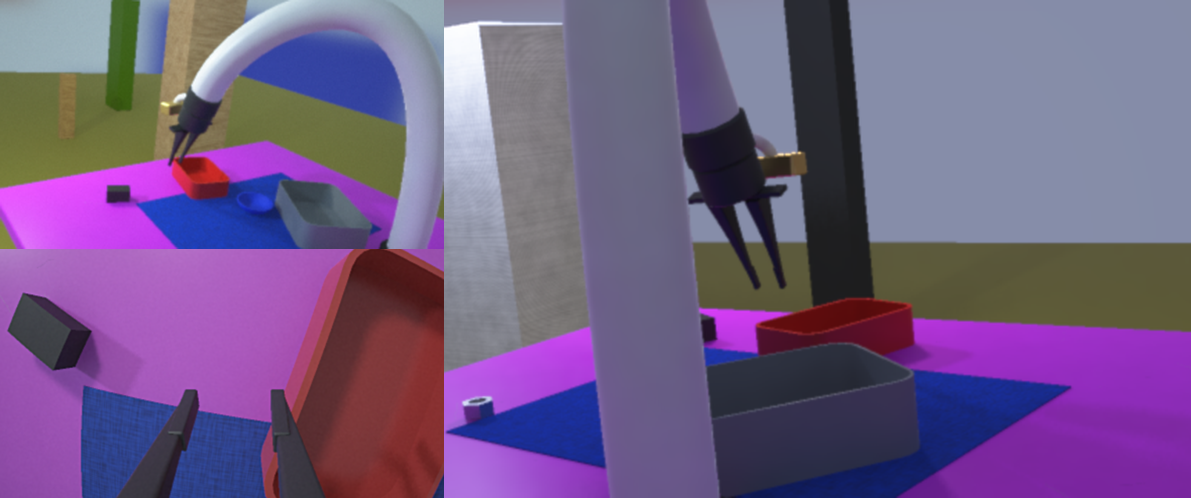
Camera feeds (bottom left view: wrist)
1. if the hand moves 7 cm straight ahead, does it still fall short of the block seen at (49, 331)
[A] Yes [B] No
B
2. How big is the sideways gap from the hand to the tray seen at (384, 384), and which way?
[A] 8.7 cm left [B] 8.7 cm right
B
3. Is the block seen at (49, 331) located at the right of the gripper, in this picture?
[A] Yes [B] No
B
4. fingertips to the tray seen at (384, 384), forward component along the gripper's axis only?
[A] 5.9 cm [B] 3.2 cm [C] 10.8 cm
A
